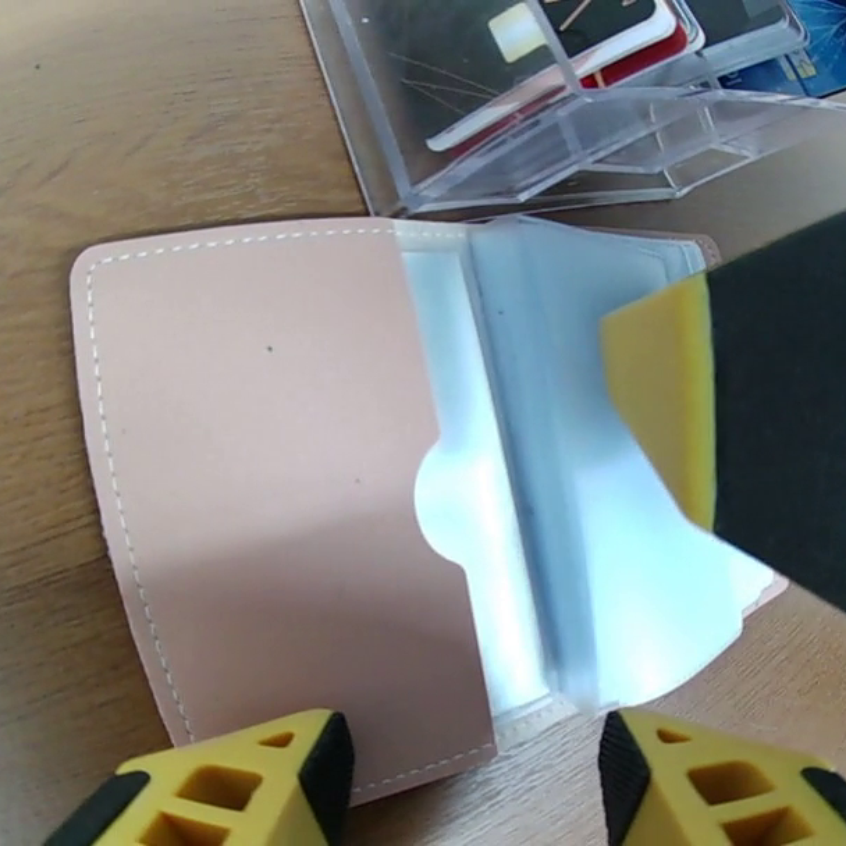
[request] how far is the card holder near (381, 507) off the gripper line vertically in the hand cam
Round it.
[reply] 1 in up
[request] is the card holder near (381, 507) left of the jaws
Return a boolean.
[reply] true
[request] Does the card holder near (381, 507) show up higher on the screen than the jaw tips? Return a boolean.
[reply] true
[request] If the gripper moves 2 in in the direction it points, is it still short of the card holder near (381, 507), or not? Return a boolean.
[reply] false
